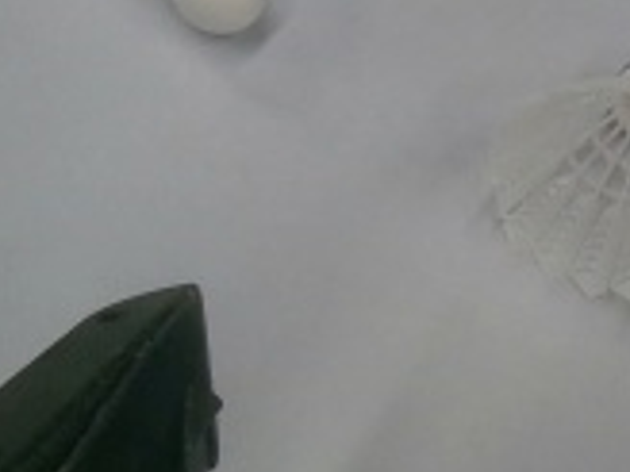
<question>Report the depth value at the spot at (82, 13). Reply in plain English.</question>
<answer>0.249 metres from the camera.</answer>
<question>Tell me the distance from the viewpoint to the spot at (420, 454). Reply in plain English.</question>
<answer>The depth is 0.198 metres.</answer>
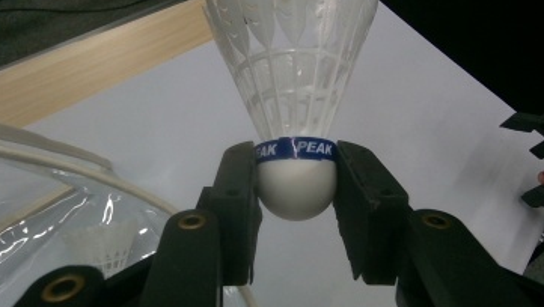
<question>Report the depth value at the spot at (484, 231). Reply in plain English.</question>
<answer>0.428 metres from the camera.</answer>
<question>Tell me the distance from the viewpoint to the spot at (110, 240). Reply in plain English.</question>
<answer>The depth is 0.311 metres.</answer>
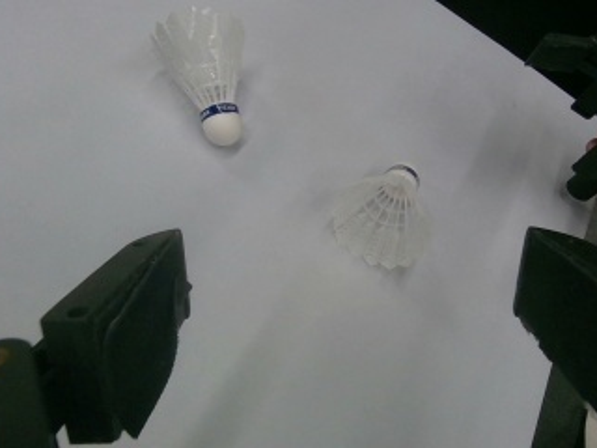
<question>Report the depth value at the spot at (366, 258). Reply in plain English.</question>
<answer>0.272 metres from the camera.</answer>
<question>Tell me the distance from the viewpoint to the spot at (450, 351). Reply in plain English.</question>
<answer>The depth is 0.257 metres.</answer>
